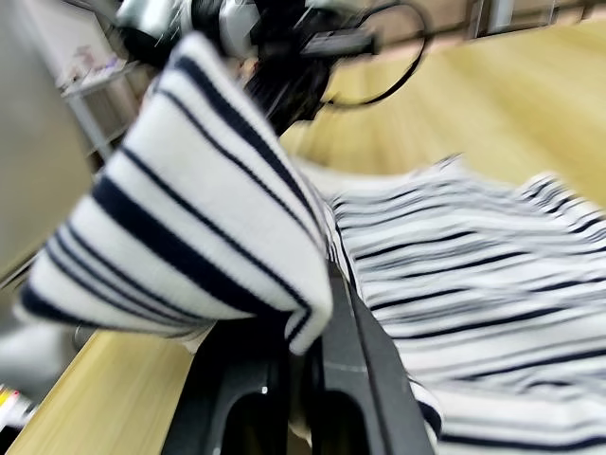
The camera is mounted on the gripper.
Point (x=473, y=241) nearer to the lens than point (x=261, y=214)? Yes or no?
no
So which is further, point (x=401, y=202) or point (x=575, y=359)?
point (x=401, y=202)
Point (x=441, y=282) — depth? (in centimetres) Digits only.
16.7
Looking at this photo, is point (x=424, y=156) or point (x=43, y=411) farther from where the picture was taken?
point (x=424, y=156)
Point (x=575, y=359) and point (x=441, y=282): distance? (in centimetres) Digits only.
6.4
